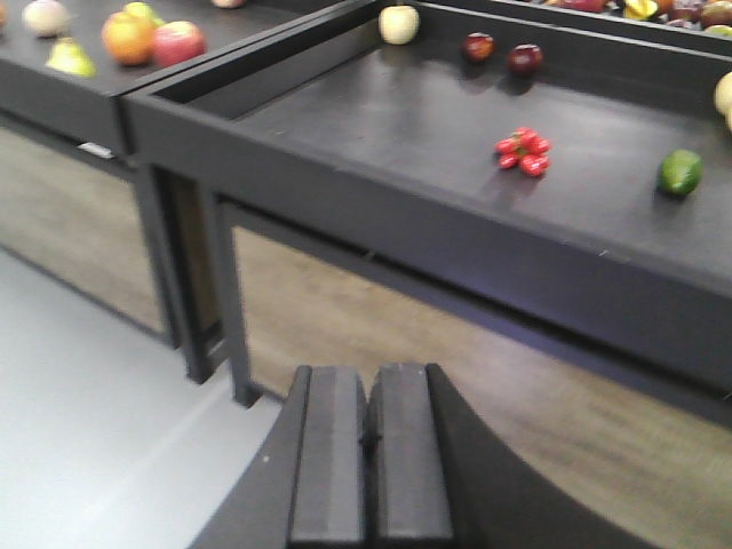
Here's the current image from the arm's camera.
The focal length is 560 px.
* **less depth (pixel (450,347) vs pixel (491,16)):** pixel (450,347)
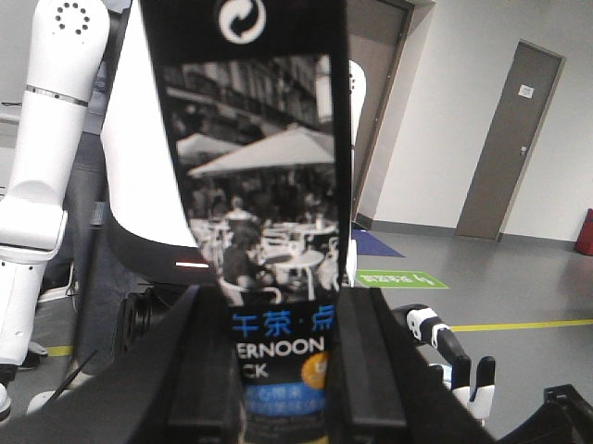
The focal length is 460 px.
* **less depth (pixel (293,84) vs pixel (251,424)):** pixel (293,84)
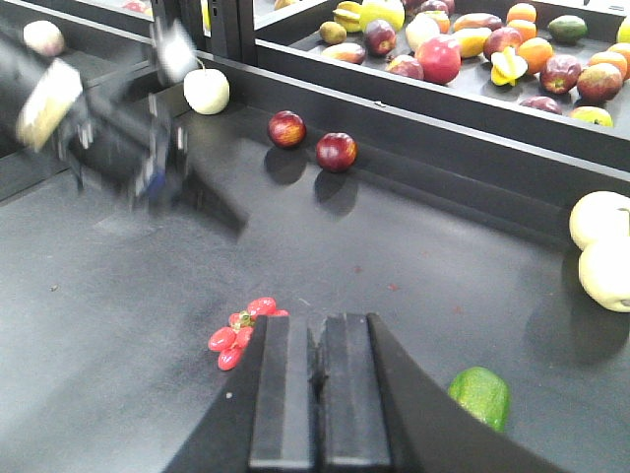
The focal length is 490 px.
* **less depth (pixel (173,224) vs pixel (584,138)):** pixel (173,224)
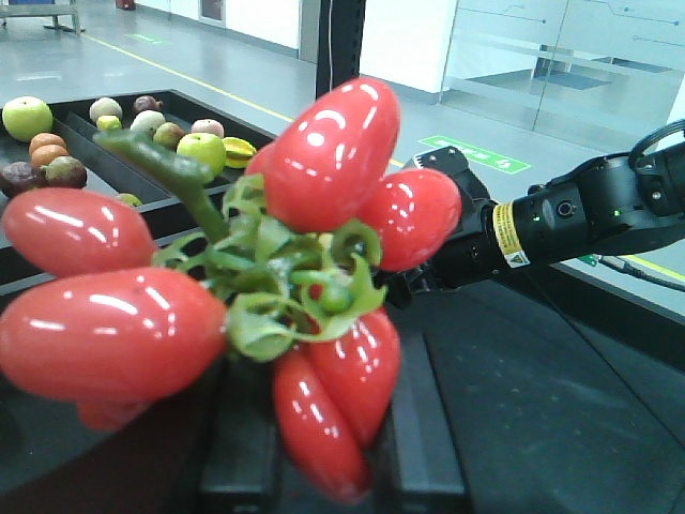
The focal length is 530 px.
* **less depth (pixel (193,328) vs pixel (453,165)):** pixel (193,328)
